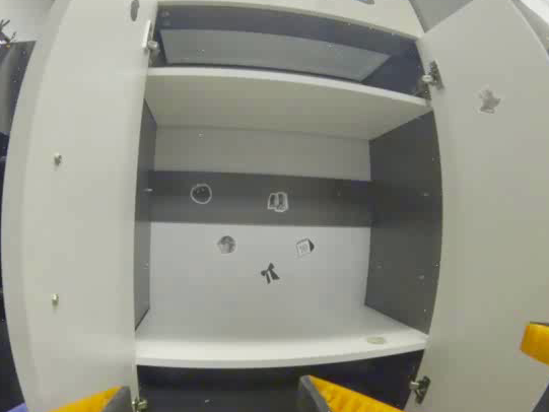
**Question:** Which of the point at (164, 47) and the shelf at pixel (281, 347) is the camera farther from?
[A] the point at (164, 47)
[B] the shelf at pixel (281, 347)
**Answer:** A

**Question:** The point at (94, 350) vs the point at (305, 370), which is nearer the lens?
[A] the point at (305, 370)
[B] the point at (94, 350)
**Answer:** B

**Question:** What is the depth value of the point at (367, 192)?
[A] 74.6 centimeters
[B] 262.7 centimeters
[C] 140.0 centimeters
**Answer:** A

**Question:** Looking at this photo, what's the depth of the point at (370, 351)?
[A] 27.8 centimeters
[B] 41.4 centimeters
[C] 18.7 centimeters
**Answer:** B

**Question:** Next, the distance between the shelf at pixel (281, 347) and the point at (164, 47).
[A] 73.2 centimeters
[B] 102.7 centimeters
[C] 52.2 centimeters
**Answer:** A

